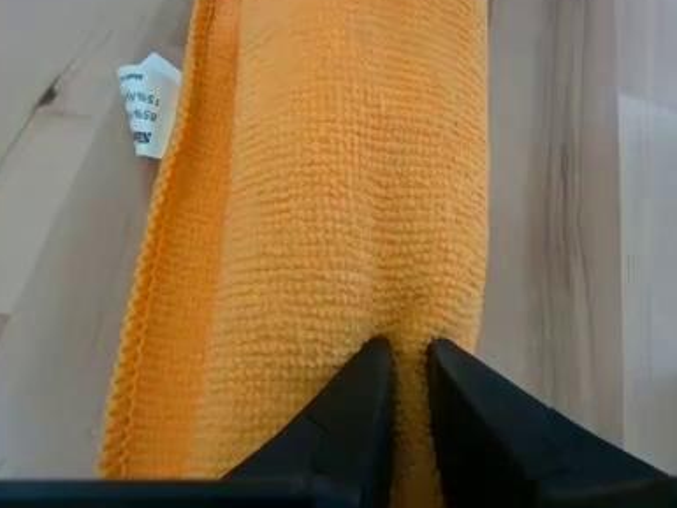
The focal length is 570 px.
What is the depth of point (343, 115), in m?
0.110
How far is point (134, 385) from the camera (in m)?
0.096
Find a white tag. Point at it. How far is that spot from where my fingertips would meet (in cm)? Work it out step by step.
Where the fingertips would meet: pixel (402, 367), depth ≈ 11.0 cm
White tag: pixel (143, 104), depth ≈ 11.3 cm
Ahead = object depth − fingertip depth = 11.3 − 11.0 = 0.3 cm
Right of the fingertips ≈ -5.1 cm
Down from the fingertips ≈ -5.2 cm
Distance = √(ahead² + right² + down²) = √(0.3² + (-5.1)² + (-5.2)²) = 7.3 cm
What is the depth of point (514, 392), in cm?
8.0
